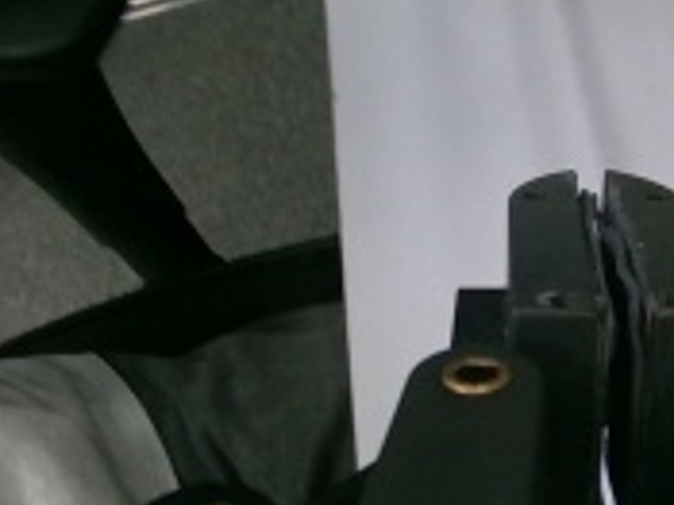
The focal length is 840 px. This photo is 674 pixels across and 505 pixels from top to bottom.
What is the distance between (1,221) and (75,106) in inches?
36.58

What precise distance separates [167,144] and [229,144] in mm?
101

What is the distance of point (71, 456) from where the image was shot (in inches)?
15.30

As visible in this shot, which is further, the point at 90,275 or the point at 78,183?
the point at 90,275

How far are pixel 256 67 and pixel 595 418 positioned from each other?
1.233 meters

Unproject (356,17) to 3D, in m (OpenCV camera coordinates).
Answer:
(0.008, -0.098, 0.349)

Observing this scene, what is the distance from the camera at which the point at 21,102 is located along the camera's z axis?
1.426ft

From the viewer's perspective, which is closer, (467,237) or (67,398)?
(467,237)

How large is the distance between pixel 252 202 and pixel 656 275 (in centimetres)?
111.1

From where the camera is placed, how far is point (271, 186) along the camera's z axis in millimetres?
1175

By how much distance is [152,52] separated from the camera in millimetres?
1357

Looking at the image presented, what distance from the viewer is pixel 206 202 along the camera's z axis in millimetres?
1208

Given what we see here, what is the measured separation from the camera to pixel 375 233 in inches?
12.06

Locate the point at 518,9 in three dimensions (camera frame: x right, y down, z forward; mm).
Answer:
(71, -96, 319)

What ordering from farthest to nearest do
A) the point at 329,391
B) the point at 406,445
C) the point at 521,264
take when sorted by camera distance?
the point at 329,391
the point at 521,264
the point at 406,445

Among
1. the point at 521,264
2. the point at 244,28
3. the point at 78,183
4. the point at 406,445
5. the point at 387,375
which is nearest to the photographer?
the point at 406,445

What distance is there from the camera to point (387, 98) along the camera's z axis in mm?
327

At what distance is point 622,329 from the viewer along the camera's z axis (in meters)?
0.081

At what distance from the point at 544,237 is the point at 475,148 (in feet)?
0.719

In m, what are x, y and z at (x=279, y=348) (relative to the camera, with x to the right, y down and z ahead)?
(-0.027, 0.049, 0.452)

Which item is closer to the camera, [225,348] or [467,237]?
[467,237]

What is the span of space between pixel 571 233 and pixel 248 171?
44.28 inches

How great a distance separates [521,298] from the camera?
0.078m
